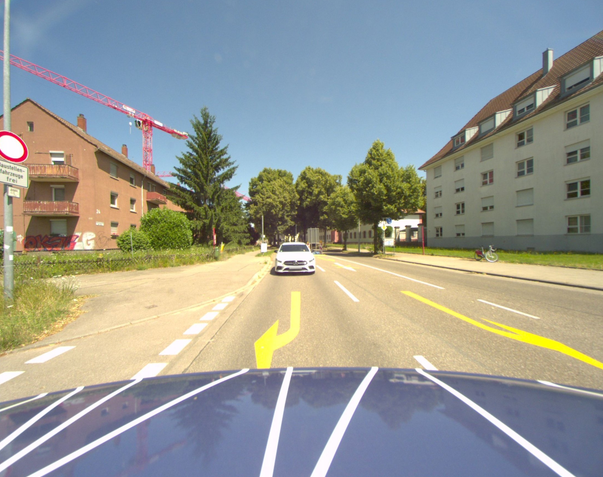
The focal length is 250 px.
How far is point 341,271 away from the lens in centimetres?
1312

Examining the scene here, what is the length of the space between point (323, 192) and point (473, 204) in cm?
2138

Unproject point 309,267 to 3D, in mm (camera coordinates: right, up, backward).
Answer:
(329, -1288, -11079)

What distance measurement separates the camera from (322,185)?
4526 cm

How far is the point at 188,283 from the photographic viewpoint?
29.6 ft

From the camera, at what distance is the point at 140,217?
89.5 feet

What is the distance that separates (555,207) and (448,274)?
16.4 meters

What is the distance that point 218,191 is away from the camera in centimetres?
3039

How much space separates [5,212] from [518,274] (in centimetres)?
3373

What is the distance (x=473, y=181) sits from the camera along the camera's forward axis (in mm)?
29164

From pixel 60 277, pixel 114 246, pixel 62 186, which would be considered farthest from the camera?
pixel 114 246

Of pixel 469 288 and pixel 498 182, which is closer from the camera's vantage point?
pixel 469 288

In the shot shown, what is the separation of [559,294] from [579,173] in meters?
18.4

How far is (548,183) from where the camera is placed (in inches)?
855

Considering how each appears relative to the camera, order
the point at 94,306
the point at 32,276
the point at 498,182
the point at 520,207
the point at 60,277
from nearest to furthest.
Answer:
the point at 94,306, the point at 32,276, the point at 60,277, the point at 520,207, the point at 498,182

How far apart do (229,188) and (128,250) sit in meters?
16.0

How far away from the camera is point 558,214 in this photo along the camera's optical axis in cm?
2099

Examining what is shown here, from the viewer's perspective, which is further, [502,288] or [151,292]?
[502,288]

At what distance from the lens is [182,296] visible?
284 inches

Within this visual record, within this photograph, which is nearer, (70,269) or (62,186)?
(70,269)

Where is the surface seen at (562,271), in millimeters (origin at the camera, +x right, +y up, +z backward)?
(12103, -1543, -12199)

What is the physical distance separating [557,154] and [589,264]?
12.9 meters

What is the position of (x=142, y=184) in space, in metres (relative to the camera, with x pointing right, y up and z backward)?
(-18.15, 6.17, -27.91)
